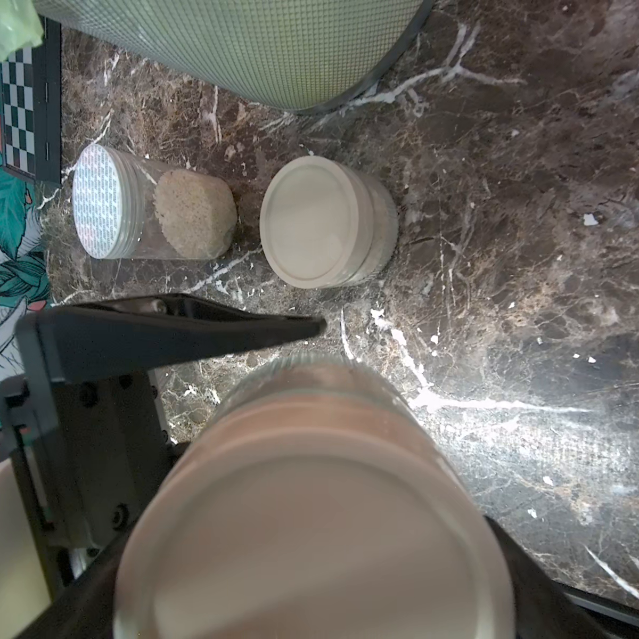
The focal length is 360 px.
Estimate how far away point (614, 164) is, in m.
0.204
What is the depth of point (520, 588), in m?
0.069
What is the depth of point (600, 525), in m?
0.230
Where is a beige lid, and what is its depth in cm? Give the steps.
Pixel: (317, 533)
Edges: (141, 518), (482, 518)
Span in the image = 482 - 141 = 341 px
Real span ≈ 6.3 cm
Distance from the camera = focal length · real span / span in the image = 360 · 6.3 / 341 = 6.7 cm
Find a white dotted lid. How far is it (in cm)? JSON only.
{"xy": [97, 198], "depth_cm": 28.8}
